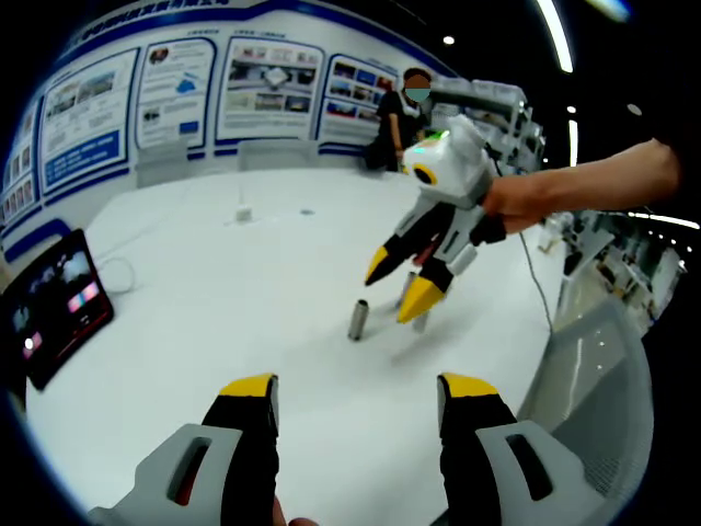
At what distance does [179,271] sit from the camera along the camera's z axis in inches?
11.92

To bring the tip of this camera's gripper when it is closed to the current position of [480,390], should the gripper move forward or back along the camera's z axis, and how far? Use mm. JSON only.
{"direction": "back", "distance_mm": 37}

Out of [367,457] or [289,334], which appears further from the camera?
[289,334]

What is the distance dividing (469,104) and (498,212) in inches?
118.23

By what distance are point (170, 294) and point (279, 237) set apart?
24.2cm

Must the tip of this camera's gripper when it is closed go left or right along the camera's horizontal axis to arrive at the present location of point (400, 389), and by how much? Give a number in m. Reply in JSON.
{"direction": "right", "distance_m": 0.045}

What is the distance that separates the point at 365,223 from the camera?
22.91 inches

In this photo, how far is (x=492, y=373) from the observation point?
24.6 centimetres

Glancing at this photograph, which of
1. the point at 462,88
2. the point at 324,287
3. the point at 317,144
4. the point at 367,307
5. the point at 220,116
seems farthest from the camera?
the point at 462,88

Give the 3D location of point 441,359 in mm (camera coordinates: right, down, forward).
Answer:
(110, 114, 260)

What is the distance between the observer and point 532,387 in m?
0.243

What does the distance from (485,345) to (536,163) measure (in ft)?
12.000

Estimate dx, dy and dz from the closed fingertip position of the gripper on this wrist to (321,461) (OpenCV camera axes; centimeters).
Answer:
(-3.1, 10.4, 2.9)

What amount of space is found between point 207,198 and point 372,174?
91.2 centimetres

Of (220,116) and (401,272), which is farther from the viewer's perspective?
(220,116)

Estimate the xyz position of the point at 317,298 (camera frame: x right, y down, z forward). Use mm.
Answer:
(-52, 42, 320)

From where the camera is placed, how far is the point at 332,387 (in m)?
0.212

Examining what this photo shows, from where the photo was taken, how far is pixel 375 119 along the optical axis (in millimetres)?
2328

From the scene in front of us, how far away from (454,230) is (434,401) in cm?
17.9

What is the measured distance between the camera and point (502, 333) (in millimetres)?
313

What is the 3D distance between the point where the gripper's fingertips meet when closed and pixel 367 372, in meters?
0.130

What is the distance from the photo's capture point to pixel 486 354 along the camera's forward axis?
27.4 cm

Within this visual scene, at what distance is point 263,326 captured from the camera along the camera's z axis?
0.855ft

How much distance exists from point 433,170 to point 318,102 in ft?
7.641

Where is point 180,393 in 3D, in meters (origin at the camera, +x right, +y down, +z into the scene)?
(-0.173, 0.125, 0.157)

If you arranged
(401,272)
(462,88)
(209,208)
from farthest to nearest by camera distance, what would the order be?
(462,88), (209,208), (401,272)

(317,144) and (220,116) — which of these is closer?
(317,144)
